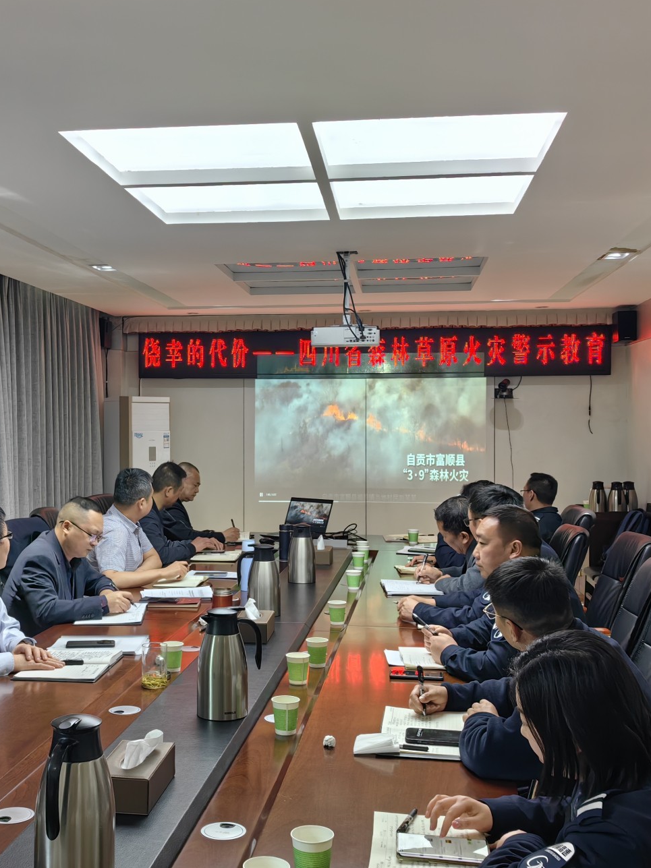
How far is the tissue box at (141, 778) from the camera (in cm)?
220.2
